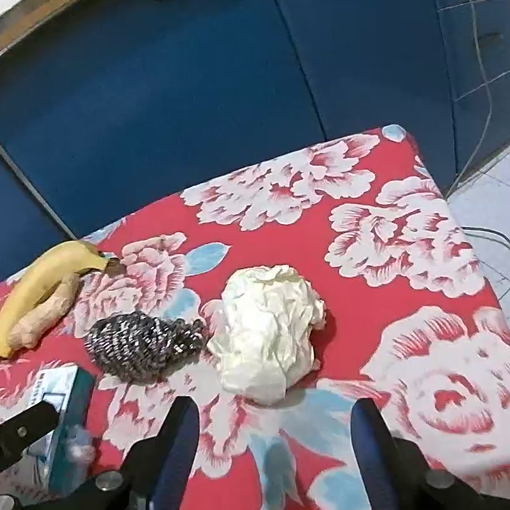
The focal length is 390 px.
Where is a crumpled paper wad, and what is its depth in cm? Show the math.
Location: (268, 332)
Edges: (249, 399), (287, 265)
Size in the image = sqrt((287 - 249)**2 + (399 - 265)**2) = 139 px
Real size ~ 6.5 cm
Depth = focal length * real size / size in the image = 390 * 6.5 / 139 = 18.2 cm
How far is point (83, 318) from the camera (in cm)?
29.9
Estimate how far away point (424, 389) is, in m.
0.168
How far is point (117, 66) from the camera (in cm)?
42.1
